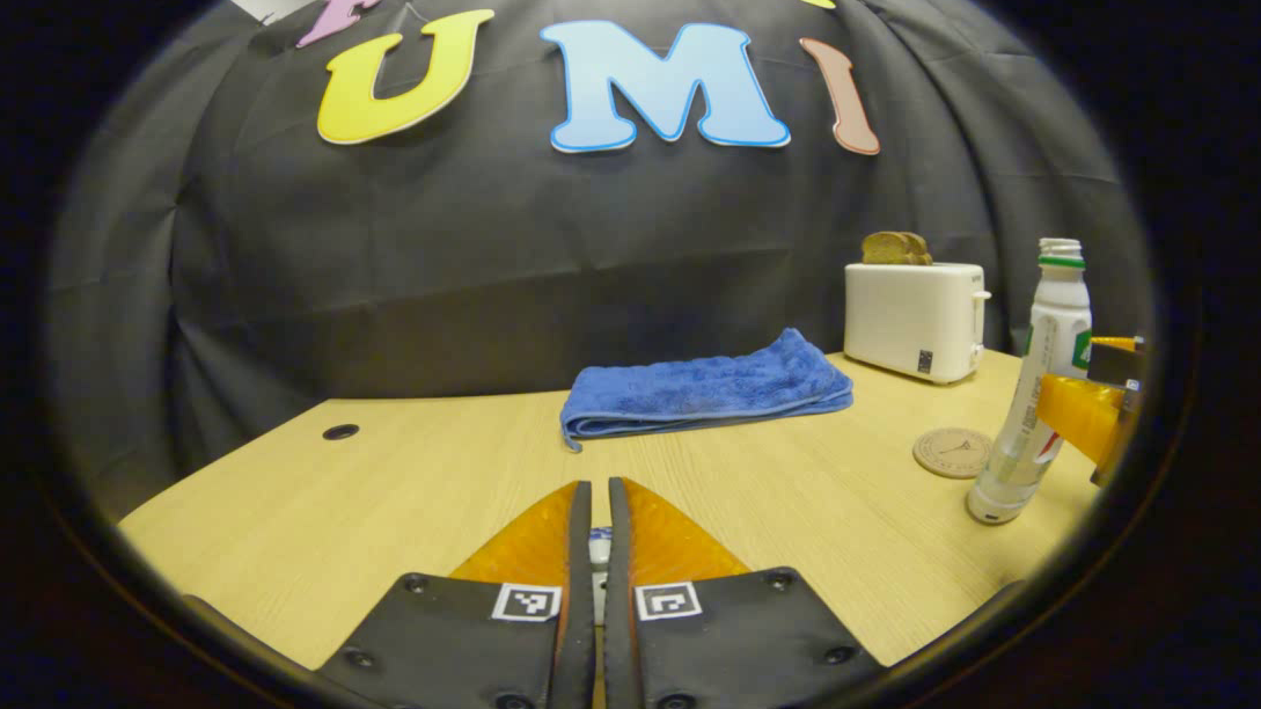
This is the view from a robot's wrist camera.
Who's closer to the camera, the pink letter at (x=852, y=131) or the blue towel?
the blue towel
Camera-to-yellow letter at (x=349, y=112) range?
432 millimetres
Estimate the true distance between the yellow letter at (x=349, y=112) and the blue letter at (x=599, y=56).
435 millimetres
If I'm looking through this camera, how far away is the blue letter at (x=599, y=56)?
451 millimetres
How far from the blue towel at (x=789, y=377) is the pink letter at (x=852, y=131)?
556 millimetres
